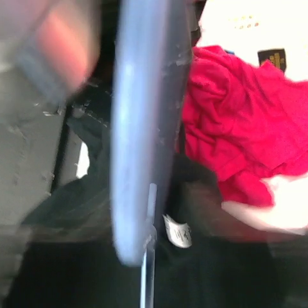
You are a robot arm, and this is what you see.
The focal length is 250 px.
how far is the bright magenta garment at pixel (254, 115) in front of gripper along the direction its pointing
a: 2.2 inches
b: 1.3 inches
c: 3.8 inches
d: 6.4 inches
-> d: 6.4 inches
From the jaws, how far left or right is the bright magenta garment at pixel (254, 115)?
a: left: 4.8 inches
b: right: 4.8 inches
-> b: right: 4.8 inches
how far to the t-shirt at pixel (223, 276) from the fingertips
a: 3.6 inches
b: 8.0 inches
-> a: 3.6 inches
